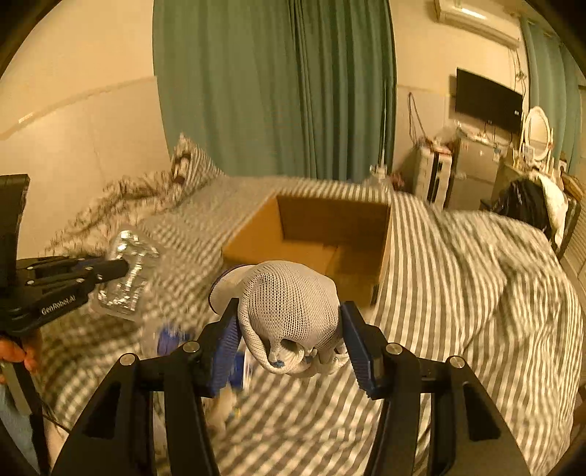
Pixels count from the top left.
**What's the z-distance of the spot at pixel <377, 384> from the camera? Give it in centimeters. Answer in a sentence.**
I'd say 6.2 centimetres.

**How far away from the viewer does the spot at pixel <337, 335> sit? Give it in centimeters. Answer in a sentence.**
The spot at pixel <337, 335> sits about 10.4 centimetres away.

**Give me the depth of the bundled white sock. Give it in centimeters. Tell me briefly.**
Approximately 10.3 centimetres.

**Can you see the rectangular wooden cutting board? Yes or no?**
no

